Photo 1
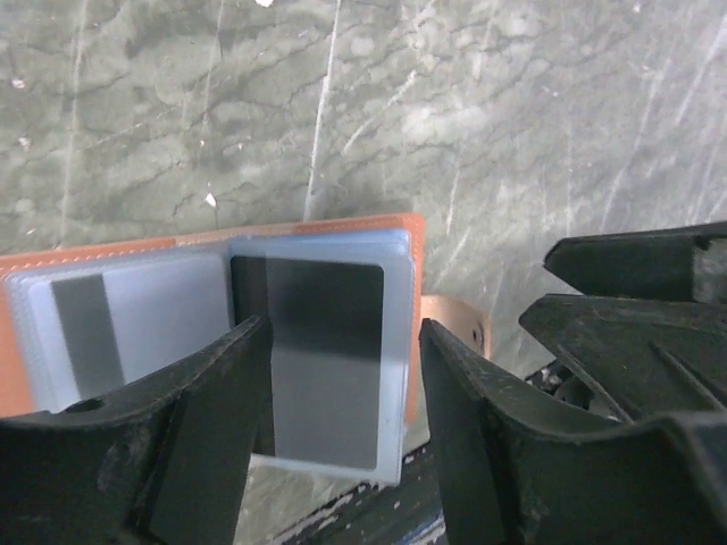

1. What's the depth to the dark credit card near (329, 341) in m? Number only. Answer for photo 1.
0.15
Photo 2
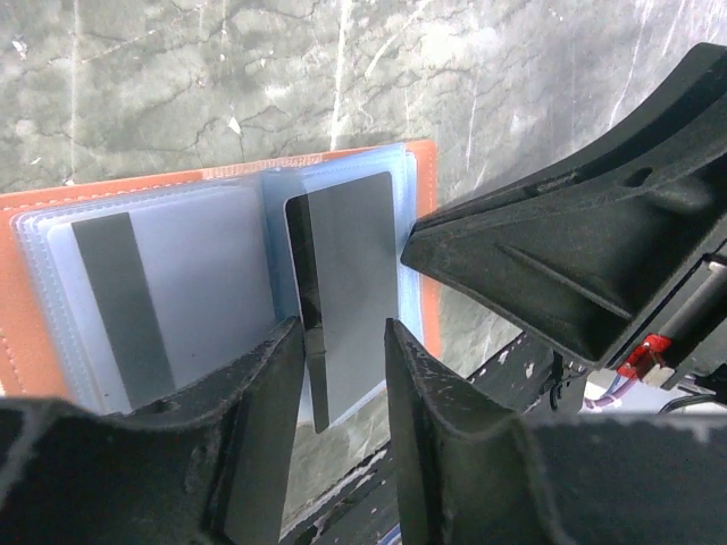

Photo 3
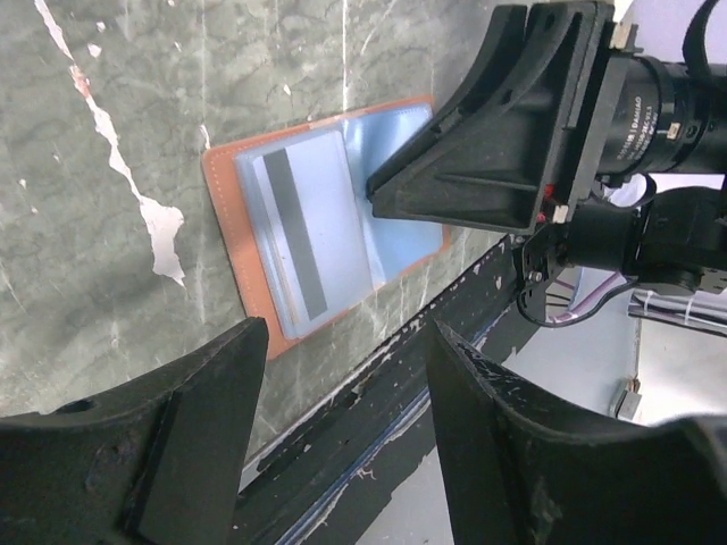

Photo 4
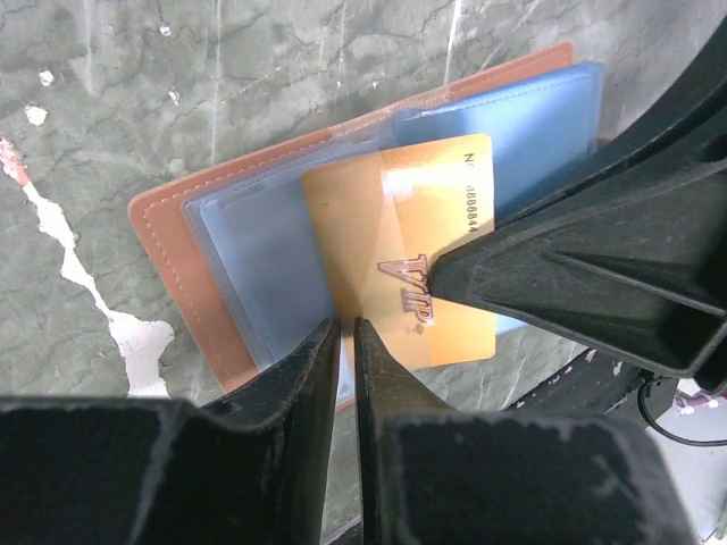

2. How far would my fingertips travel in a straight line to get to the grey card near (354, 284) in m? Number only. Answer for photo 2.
0.02
